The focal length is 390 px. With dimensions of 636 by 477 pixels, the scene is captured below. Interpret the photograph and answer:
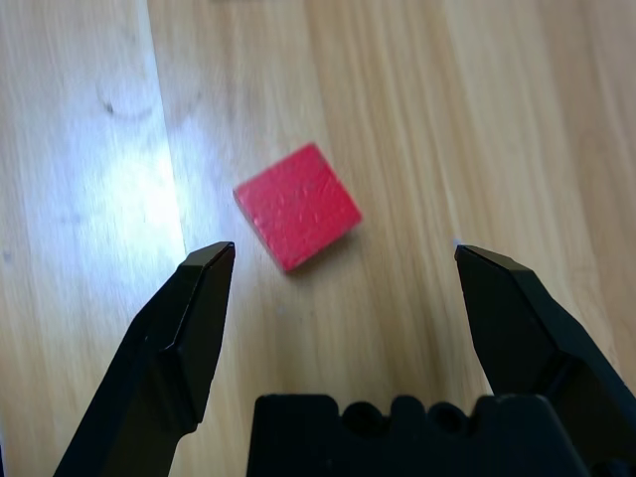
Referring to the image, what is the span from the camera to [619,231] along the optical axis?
22.0 cm

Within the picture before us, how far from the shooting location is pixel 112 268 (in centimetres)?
18.7

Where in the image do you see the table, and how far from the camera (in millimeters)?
[118, 200], 190 millimeters

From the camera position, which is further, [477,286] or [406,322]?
[406,322]

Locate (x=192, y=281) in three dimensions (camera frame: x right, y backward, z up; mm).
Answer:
(-30, -97, -11)

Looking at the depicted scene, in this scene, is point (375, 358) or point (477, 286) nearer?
point (477, 286)

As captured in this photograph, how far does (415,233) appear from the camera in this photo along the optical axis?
0.672 ft

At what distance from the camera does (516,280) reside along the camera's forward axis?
0.097 meters

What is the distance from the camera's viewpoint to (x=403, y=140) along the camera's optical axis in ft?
0.687

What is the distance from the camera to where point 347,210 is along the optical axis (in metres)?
0.162

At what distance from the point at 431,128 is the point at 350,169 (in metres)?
0.051

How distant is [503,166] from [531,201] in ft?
0.080

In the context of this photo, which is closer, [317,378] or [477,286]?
[477,286]

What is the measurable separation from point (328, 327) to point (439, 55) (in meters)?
0.160

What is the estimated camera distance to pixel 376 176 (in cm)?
20.5

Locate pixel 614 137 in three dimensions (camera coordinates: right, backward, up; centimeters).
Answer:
(17.3, -22.5, 5.7)

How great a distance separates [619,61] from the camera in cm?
23.1

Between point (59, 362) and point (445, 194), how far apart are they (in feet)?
0.679
